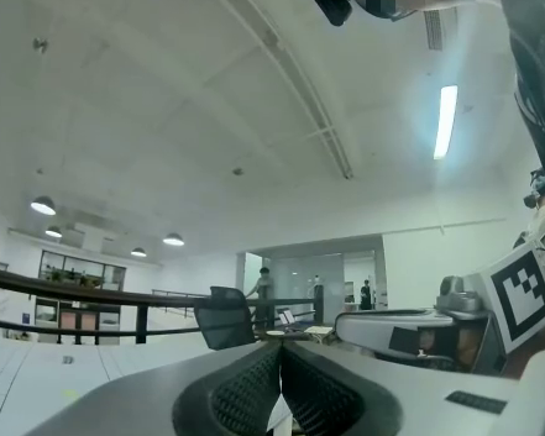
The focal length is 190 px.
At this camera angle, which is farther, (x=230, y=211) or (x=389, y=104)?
(x=230, y=211)

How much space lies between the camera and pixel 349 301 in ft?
14.410

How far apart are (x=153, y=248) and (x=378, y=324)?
7244 millimetres

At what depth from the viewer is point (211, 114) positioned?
2.596 m

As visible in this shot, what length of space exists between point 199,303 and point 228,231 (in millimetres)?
3794

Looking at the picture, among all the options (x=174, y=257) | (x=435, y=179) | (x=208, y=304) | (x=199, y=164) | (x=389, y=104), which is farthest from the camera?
(x=174, y=257)

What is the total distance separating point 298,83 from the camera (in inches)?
82.83

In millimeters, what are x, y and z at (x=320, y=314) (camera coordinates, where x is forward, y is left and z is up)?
(3027, -880, -1738)

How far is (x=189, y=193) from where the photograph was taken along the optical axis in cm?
461.9

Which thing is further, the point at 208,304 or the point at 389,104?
the point at 389,104

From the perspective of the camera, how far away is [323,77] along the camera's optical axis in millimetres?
1997

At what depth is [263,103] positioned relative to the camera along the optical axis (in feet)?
8.409

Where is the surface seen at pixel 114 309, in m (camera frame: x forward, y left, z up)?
(5.041, 5.758, -3.044)

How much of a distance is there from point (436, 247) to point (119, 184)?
6.838 meters

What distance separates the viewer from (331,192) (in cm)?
380.7

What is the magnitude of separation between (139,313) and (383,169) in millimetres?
4194

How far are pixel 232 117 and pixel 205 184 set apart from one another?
201.1cm

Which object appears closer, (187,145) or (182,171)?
(187,145)

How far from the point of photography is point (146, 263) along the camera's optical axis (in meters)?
5.756

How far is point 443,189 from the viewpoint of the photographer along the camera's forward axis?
267.4cm

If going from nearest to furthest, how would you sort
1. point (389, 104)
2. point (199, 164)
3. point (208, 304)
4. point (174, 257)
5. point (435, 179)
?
point (208, 304)
point (389, 104)
point (435, 179)
point (199, 164)
point (174, 257)

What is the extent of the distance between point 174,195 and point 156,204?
805 millimetres

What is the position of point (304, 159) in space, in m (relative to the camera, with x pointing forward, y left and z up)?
(3.612, -0.617, 1.145)
